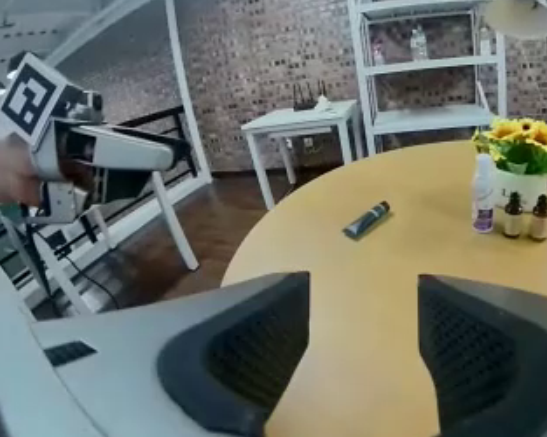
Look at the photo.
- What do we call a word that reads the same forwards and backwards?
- It is called a palindrome.
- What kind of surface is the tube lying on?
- It is lying on a smooth, yellowish tabletop with a curved edge.
- Let me know the depth of the dark bottle located at (514,219).
- Depth: 12.1 inches.
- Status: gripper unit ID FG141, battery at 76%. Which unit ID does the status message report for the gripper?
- The status message gives the gripper unit ID as FG141.
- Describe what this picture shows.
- Seen from between two gripper jaws, a room with a brick-patterned wall holds a table with a dark tube, some bottles and yellow flowers, with another gripper-like device at the left and white shelves behind.
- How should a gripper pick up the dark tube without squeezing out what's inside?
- Grip it lightly across its body or by its firm cap, using only enough force to lift it.
